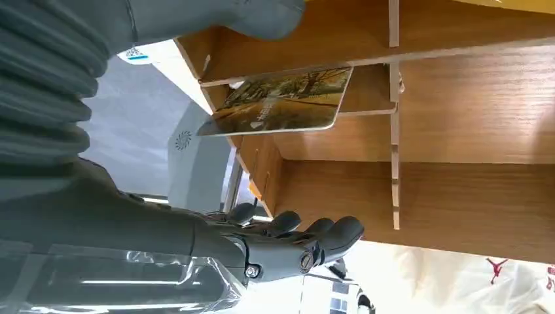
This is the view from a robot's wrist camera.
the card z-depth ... 4.4 inches.
